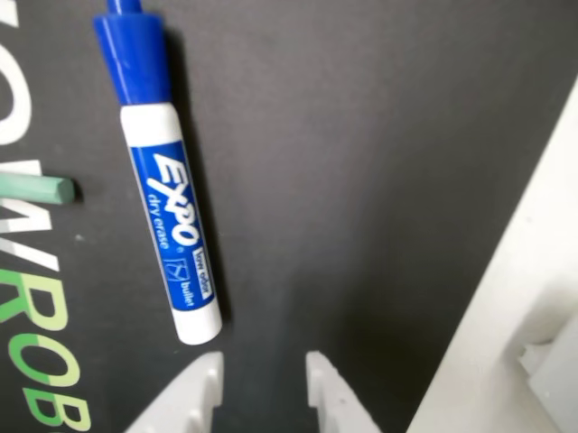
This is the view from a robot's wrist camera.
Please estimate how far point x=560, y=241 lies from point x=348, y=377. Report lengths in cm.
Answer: 10.9 centimeters
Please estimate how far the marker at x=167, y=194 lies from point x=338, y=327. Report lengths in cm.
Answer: 9.4 centimeters
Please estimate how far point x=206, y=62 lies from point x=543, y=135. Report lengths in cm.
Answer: 11.4 centimeters
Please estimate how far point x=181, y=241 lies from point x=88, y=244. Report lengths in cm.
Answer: 5.1 centimeters
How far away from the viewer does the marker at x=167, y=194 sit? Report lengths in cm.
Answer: 10.3 centimeters
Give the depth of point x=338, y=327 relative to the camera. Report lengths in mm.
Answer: 143 millimeters
